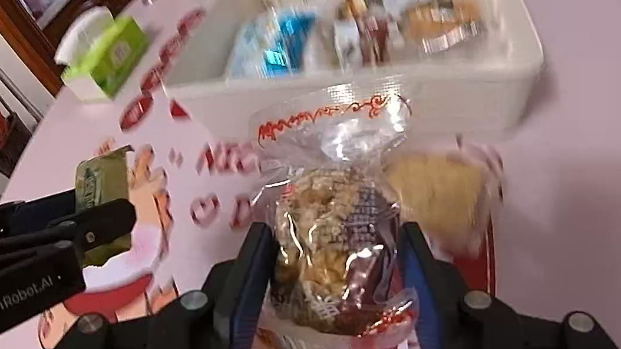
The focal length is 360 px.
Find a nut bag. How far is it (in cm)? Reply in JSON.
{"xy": [327, 203], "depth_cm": 11.4}
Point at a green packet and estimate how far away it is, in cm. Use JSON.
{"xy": [98, 177], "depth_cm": 16.7}
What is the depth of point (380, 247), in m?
0.11
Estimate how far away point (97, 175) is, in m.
0.17
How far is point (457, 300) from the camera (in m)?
0.08
